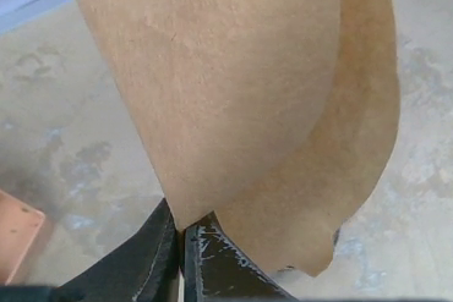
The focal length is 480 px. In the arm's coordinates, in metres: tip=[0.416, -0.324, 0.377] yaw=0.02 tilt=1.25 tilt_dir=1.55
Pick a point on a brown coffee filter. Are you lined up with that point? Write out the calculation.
Brown coffee filter: pixel (239, 21)
Where the gripper would land if it went straight down: (185, 203)
Offset right in the picture ≈ 0.005 m
Offset up in the picture ≈ 0.021 m
Picture right, in the arm's axes = (cos(yaw), sin(yaw)) = (cos(0.02), sin(0.02)) = (1.000, 0.020)
Picture up, in the arm's axes = (-sin(yaw), cos(yaw)) = (-0.020, 1.000)
Move = offset right × picture right + offset up × picture up = 0.005 × (1.000, 0.020) + 0.021 × (-0.020, 1.000) = (0.005, 0.021) m
New position = tip + move = (0.416, -0.324) + (0.005, 0.021) = (0.421, -0.303) m
Distance to move = √(0.005² + 0.021²) = 0.022 m
Lined up (within 0.02 m)? 0.022 ≥ 0.02, so no
